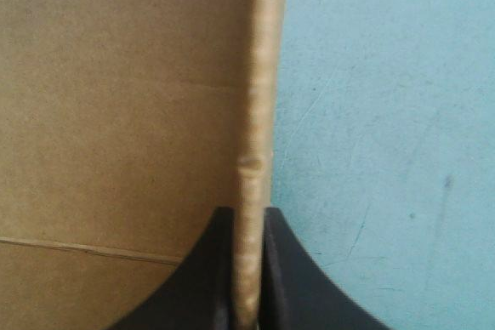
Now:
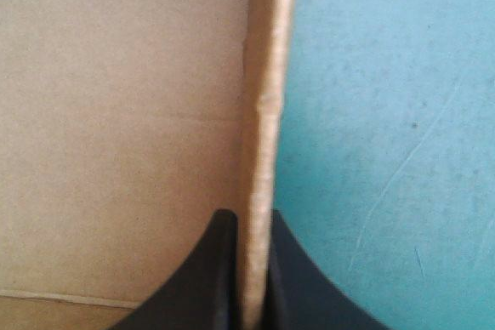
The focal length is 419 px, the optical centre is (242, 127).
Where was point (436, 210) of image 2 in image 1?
[332, 133]
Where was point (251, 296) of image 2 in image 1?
moved
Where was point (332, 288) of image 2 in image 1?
on the gripper
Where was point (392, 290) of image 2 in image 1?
[309, 176]
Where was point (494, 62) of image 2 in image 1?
[359, 60]
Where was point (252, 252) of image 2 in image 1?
moved
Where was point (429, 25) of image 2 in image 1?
[328, 41]
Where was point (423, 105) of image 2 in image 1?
[326, 79]
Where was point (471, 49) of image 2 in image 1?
[348, 53]
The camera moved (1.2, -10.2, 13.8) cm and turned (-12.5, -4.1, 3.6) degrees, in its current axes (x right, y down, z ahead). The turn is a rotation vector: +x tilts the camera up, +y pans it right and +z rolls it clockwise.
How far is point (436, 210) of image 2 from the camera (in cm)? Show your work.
Same point in image 1: (332, 133)
Lens distortion: small
With the camera's turn undone = (332, 133) rotated by (12.5, 4.1, -3.6) degrees = (364, 33)
Shift in y = 33 - 210 = -177 px
Pixels from centre = 33 - 127 = -94 px
Depth = (focal length · move down - pixels from centre · move ahead) / shift = (419 · (-10.2) - (-94) · 13.8) / (-177) = (-4273.8 - (-1297.2)) / (-177) = -2976.6 / (-177) = 16.8 cm
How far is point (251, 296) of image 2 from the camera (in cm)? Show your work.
Same point in image 1: it moved, so can't triangulate
Depth ≈ 8.7 cm
